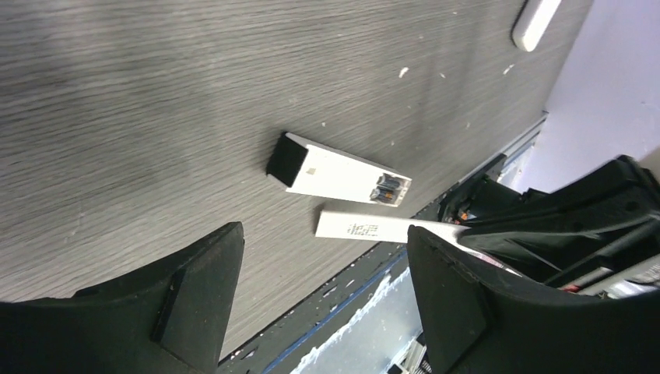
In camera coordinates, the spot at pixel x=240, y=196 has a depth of 19.6 cm.
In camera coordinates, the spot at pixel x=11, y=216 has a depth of 12.0 cm.
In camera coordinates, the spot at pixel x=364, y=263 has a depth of 37.4 cm.
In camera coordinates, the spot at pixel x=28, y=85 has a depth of 10.7 cm.
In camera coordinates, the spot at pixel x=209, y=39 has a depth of 14.0 cm.
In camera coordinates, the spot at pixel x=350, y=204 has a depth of 29.0 cm.
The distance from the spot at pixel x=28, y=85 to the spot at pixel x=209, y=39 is 6.4 cm.
